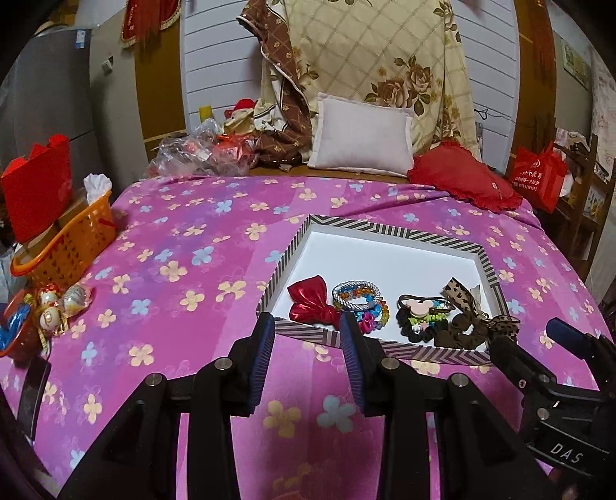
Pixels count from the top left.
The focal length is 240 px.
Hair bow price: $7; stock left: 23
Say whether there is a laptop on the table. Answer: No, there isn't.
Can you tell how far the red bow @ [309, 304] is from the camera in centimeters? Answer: 28 centimetres
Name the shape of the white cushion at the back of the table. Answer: Roughly rectangular
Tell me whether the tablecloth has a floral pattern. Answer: Yes, the tablecloth is covered in flowers.
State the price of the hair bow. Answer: $7
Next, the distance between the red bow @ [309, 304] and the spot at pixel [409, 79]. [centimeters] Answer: 100 centimetres
